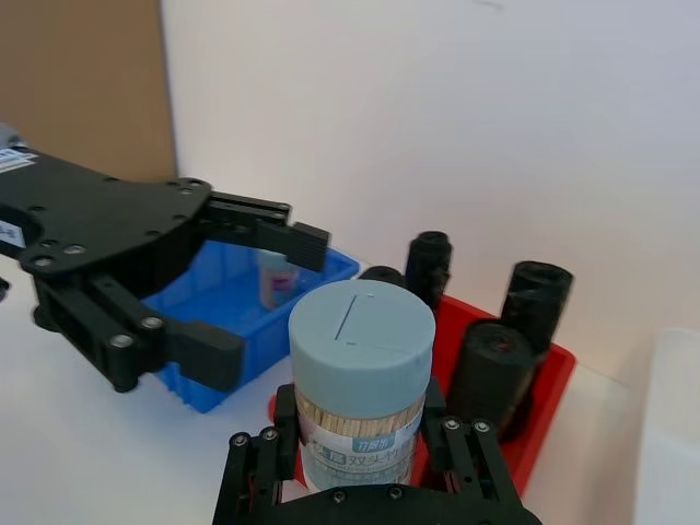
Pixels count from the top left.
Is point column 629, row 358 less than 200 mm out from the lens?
No.
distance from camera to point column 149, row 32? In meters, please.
0.734
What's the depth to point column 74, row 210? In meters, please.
0.161
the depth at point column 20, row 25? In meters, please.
0.601
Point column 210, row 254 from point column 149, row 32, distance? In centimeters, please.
47.0
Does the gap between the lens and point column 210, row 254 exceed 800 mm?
No.
